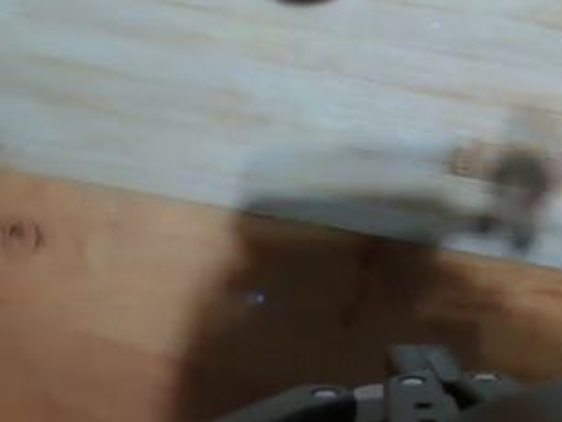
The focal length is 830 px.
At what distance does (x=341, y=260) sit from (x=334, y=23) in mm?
121

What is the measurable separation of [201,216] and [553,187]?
175 millimetres

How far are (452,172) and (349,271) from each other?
0.243 feet

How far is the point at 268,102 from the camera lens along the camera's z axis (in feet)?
1.316

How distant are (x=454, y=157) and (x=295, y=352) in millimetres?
131

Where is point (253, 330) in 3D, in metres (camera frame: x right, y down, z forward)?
(-0.014, 0.063, 0.439)

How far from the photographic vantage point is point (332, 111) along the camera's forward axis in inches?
15.78

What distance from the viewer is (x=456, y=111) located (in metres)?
0.398

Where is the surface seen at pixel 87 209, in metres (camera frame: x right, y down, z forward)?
(-0.100, -0.001, 0.429)

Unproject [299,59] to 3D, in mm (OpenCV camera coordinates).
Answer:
(9, -72, 396)

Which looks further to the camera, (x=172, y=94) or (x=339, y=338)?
(x=339, y=338)

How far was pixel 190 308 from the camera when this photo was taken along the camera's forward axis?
0.438m

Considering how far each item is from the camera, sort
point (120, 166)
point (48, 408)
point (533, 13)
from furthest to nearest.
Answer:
1. point (48, 408)
2. point (120, 166)
3. point (533, 13)

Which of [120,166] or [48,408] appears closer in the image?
[120,166]

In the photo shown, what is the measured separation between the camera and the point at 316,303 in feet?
1.425

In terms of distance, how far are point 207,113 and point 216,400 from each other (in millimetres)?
155

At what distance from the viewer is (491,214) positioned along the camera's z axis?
1.343 ft

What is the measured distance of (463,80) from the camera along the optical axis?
0.395 meters

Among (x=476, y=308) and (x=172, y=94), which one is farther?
(x=476, y=308)

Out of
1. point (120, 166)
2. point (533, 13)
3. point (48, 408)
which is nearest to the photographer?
point (533, 13)

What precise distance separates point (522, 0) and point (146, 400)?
27.8 centimetres

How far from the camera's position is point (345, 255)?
42.9 cm

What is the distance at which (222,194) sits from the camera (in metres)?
0.415
